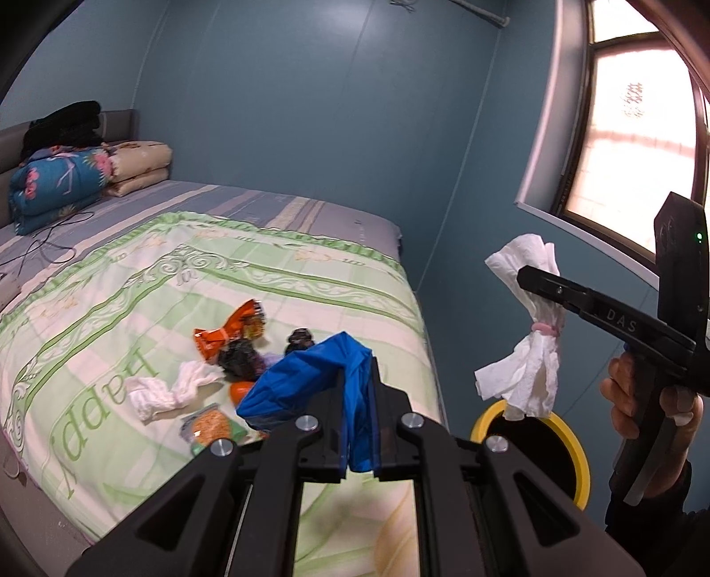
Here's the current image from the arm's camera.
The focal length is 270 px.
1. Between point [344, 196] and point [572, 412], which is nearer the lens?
point [572, 412]
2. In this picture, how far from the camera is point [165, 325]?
about 16.7in
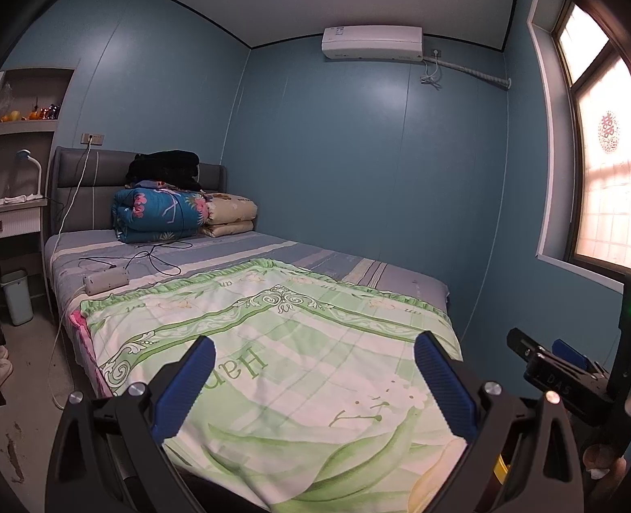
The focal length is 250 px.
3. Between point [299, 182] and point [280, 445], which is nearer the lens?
point [280, 445]
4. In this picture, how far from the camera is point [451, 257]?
about 66.5in
